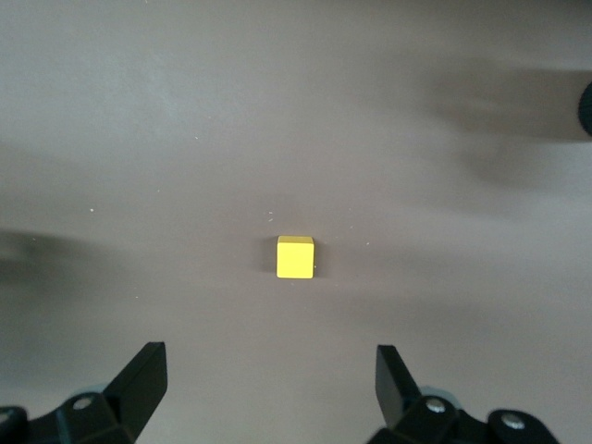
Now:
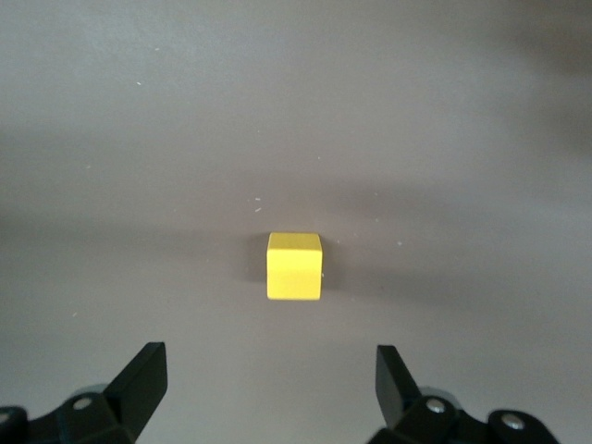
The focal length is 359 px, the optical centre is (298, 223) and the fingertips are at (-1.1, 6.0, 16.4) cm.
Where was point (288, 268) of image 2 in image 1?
[291, 255]
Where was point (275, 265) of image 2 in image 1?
[282, 253]
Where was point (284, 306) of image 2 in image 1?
[287, 291]
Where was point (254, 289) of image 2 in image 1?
[268, 277]
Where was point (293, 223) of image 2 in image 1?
[294, 229]
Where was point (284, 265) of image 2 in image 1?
[288, 253]
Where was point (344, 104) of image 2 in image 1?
[327, 150]
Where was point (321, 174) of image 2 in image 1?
[313, 196]
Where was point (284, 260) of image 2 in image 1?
[288, 249]
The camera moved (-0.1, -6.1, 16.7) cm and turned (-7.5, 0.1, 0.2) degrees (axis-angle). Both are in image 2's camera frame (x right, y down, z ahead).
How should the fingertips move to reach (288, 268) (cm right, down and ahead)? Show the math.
Same point in image 1: (291, 255)
Lens distortion: small
With the camera's turn undone = (291, 255) rotated by (7.5, -0.1, -0.2) degrees = (290, 208)
Disparity in y = 208 - 268 = -60 px
Pixels from centre = 208 - 223 = -15 px
Depth = (focal length * move down - pixels from centre * move ahead) / disparity = (359 * (-6.1) - (-15) * 16.7) / (-60) = (-2189.9 - (-250.5)) / (-60) = -1939.4 / (-60) = 32.3 cm
Right of the camera = (x - centre x) * depth / focal length = (288 - 298) * 32.3 / 359 = -0.9 cm
Down from the camera = (y - centre y) * depth / focal length = (268 - 223) * 32.3 / 359 = 4.0 cm
Offset = (right, down, depth) - fingertips = (-0.9, 4.0, 32.3) - (-1.1, 6.0, 16.4) = (0.2, -2.0, 15.9) cm
Is that point where the fingertips would close? no
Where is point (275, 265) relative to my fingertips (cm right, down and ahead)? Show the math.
Same point in image 1: (282, 253)
Lens distortion: small
With the camera's turn undone = (282, 253) rotated by (7.5, -0.1, -0.2) degrees = (281, 206)
Disparity in y = 206 - 265 = -59 px
Pixels from centre = 206 - 223 = -17 px
Depth = (focal length * move down - pixels from centre * move ahead) / disparity = (359 * (-6.1) - (-17) * 16.7) / (-59) = (-2189.9 - (-283.9)) / (-59) = -1906 / (-59) = 32.3 cm
Right of the camera = (x - centre x) * depth / focal length = (275 - 298) * 32.3 / 359 = -2.1 cm
Down from the camera = (y - centre y) * depth / focal length = (265 - 223) * 32.3 / 359 = 3.8 cm
Offset = (right, down, depth) - fingertips = (-2.1, 3.8, 32.3) - (-1.1, 6.0, 16.4) = (-1.0, -2.2, 15.9) cm
Is that point where the fingertips would close? no
